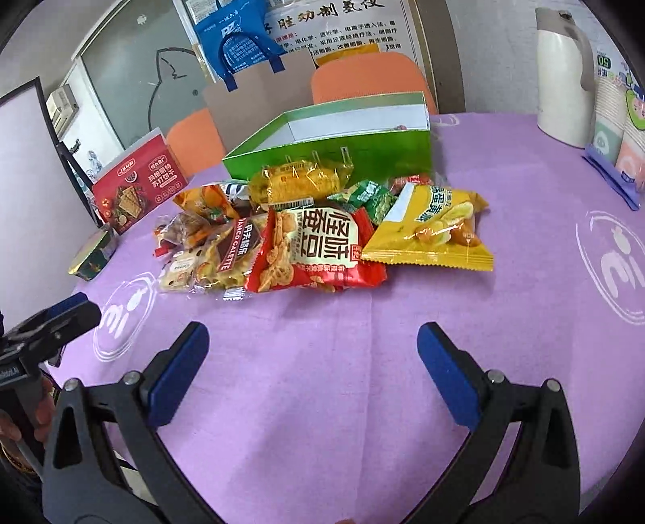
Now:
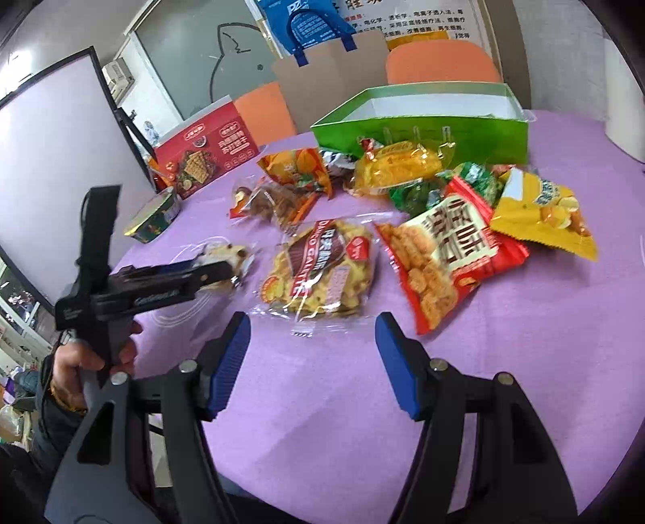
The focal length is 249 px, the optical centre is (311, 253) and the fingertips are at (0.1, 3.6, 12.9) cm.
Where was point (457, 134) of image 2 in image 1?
[358, 152]
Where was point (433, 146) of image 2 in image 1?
[331, 168]
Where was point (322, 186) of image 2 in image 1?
[230, 218]
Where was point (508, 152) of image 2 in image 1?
[411, 163]
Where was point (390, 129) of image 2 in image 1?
[291, 156]
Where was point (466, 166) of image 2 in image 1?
[362, 185]
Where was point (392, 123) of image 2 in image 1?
[295, 149]
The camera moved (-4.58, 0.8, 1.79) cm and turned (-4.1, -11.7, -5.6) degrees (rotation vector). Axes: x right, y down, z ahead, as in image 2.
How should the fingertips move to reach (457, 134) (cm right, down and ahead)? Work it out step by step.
Match in image 1: (358, 152)
Lens distortion: too large to triangulate
Depth ≈ 20.6 cm
Right of the camera ≈ 15.4 cm
Down from the camera ≈ -12.6 cm
Offset = (right, down, depth) - fingertips = (15.4, -12.6, 20.6) - (0.1, 3.6, 12.9) = (15.3, -16.2, 7.7) cm
If I closed now, would that point be between the fingertips? no
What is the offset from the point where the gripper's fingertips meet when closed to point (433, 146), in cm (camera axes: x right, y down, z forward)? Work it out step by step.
Match in image 1: (331, 168)
Lens distortion: too large to triangulate
Depth ≈ 23.7 cm
Right of the camera ≈ 13.7 cm
Down from the camera ≈ -12.0 cm
Offset = (right, down, depth) - fingertips = (13.7, -12.0, 23.7) - (0.1, 3.6, 12.9) = (13.6, -15.6, 10.8) cm
If I closed now, would that point be between the fingertips? no
